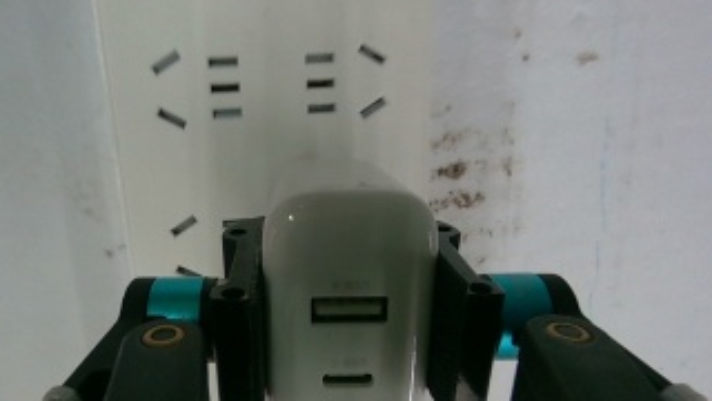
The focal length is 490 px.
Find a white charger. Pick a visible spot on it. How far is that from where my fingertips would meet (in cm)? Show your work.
Where the fingertips would meet: pixel (326, 286), depth ≈ 11.2 cm
White charger: pixel (350, 228), depth ≈ 8.3 cm
Forward = object depth - fingertip depth = 8.3 - 11.2 = -2.9 cm
Right of the fingertips ≈ 0.2 cm
Down from the fingertips ≈ -1.2 cm
Total distance = √(forward² + right² + down²) = √((-2.9)² + 0.2² + (-1.2)²) = 3.1 cm
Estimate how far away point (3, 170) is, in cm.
14.8
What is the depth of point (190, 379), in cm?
6.4
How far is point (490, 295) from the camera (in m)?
0.079
